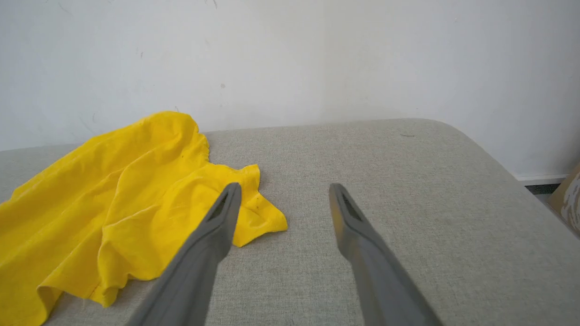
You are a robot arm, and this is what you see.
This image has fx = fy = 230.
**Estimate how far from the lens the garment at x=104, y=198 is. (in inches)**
~10.5in

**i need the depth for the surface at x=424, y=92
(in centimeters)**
~50.2cm

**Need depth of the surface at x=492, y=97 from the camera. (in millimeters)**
~503mm

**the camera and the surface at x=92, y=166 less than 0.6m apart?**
yes

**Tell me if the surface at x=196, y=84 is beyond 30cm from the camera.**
yes

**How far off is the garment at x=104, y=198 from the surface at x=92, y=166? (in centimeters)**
~6.2cm

